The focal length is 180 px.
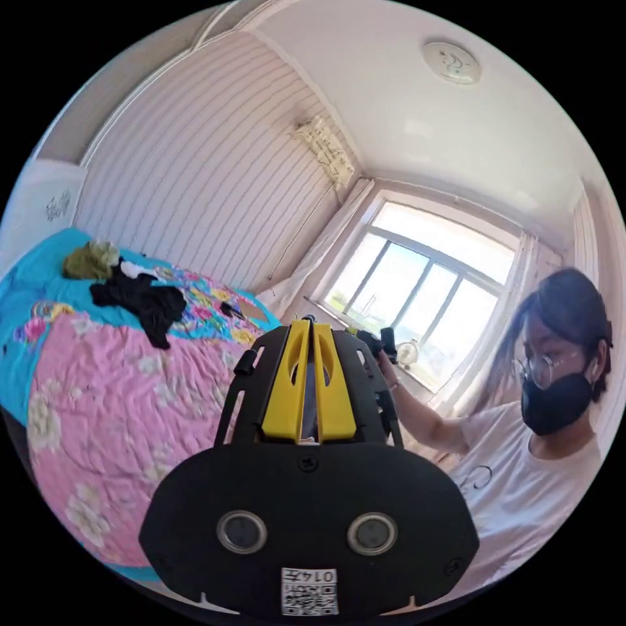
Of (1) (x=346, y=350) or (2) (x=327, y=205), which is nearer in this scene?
(1) (x=346, y=350)

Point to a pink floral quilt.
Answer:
[124, 417]

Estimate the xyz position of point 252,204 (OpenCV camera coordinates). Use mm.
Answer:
(-684, -1236, 1701)

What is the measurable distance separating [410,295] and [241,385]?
227.4 centimetres

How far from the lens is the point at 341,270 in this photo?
255.4 centimetres

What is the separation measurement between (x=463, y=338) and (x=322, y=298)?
1.86 meters

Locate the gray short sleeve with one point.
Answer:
(308, 404)

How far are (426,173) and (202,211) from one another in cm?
278.3

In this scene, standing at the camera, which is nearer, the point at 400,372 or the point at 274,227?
the point at 400,372

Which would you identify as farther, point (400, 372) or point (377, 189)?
point (377, 189)

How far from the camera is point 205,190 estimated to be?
1.29 m

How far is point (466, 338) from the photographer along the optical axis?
1.51 metres

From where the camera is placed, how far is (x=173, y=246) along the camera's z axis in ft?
4.51

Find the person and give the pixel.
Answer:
[541,443]

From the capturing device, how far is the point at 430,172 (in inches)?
66.17

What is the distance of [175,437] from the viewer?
1.222 feet

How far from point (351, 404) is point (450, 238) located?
275.4cm

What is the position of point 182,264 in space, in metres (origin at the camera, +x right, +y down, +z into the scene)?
(-1.358, -0.548, 1.528)

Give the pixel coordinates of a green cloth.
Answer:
(90, 259)

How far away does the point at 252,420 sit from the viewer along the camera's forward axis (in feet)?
0.20

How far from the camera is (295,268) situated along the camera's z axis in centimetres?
259.7

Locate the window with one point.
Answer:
(424, 280)
